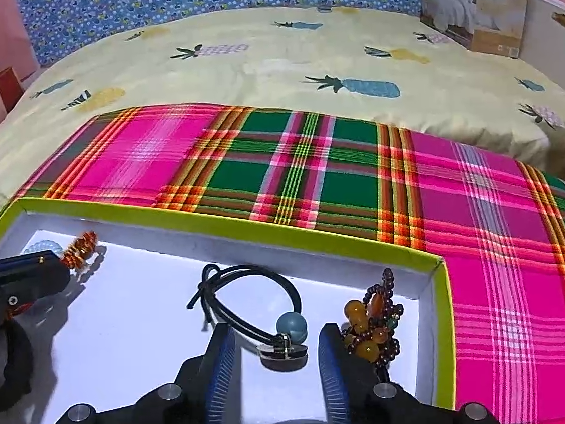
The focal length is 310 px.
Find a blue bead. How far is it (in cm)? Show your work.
Pixel: (291, 325)
Opposite edges: (281, 315), (305, 340)
Apparent span = sqrt((305 - 281)^2 + (340 - 315)^2) = 35 px
Real span ≈ 1.5 cm
Depth = focal length * real span / apparent span = 310 * 1.5 / 35 = 13.3 cm
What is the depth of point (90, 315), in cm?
14.5
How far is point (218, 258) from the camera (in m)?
0.158
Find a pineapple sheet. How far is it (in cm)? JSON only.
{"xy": [277, 69], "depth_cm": 52.2}
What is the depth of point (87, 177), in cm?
22.4
